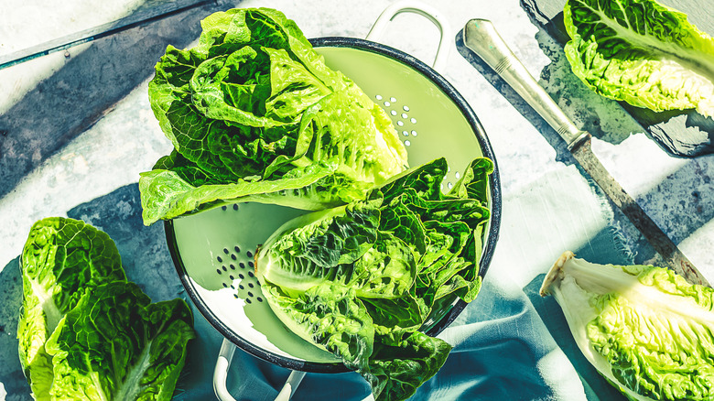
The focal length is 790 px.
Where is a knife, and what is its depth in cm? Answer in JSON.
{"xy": [573, 138], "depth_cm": 55.9}
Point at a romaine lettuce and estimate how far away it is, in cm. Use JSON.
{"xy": [262, 122], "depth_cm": 43.6}
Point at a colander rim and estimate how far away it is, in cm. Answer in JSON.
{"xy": [485, 254], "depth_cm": 47.0}
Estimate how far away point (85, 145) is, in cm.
57.6
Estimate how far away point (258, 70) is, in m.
0.459
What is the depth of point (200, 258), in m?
0.498
